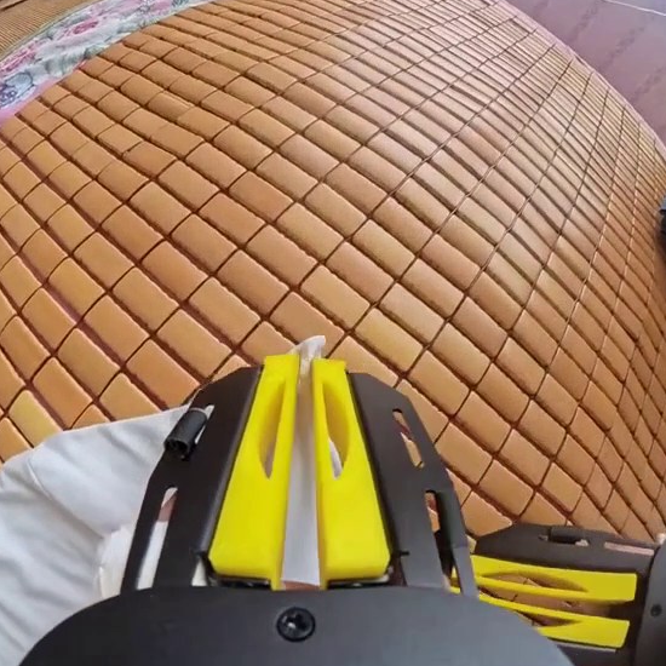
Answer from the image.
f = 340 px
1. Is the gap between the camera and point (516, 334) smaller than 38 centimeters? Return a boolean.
True
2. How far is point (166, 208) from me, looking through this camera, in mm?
It's about 179 millimeters away.
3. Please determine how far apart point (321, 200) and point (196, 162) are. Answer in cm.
About 8.3 centimeters, straight-line.
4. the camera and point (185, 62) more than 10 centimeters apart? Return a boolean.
True
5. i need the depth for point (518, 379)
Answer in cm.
That's 19.7 centimeters.
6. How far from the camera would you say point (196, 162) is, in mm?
Looks like 191 millimeters.
